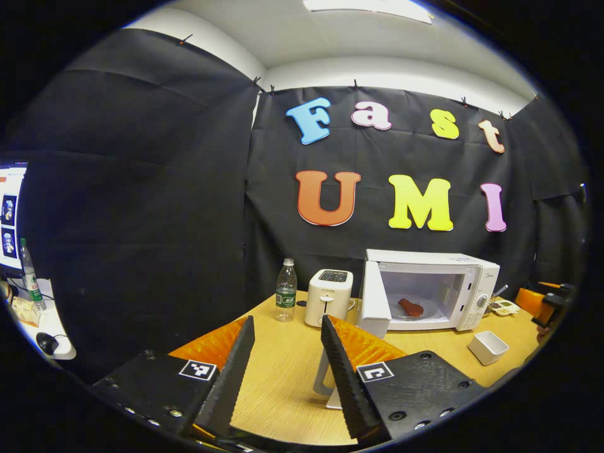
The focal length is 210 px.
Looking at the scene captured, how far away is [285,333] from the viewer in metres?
0.457

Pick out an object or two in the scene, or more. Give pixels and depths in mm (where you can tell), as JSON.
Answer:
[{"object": "toaster", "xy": [329, 296], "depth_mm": 494}, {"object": "small white dish", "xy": [490, 347]}, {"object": "water bottle", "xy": [286, 290]}]

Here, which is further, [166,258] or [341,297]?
[166,258]

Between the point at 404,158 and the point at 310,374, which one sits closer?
the point at 310,374

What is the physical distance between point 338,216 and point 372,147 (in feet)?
1.447

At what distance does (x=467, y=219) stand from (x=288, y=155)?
0.973m

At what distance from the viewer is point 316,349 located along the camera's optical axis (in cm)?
38.7

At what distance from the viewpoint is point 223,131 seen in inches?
31.02

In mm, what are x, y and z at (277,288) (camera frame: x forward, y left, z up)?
(544, 70, -200)

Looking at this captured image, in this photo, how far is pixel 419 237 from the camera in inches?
31.74

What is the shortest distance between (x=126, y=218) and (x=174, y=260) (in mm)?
263

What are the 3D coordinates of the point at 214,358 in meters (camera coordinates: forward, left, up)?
(0.075, 0.044, -0.077)

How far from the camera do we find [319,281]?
20.73 inches

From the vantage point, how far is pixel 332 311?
1.605 feet

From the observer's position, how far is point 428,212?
2.641ft

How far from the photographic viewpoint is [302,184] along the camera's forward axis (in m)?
0.941

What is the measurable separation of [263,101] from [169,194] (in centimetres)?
86.6

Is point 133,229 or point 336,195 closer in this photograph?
point 133,229
